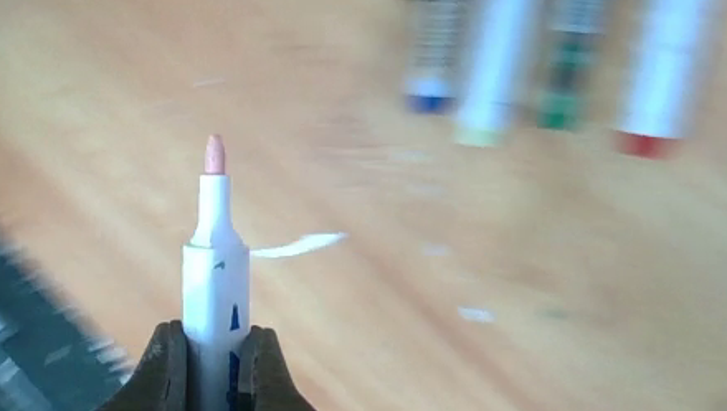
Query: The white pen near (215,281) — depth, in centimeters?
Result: 12.7
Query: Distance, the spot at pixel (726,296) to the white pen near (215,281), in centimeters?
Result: 16.9
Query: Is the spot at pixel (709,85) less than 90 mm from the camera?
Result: No
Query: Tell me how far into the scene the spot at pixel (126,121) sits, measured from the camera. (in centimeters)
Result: 29.5
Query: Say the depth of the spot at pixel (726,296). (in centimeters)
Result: 22.9
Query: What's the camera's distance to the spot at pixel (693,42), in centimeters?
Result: 21.8
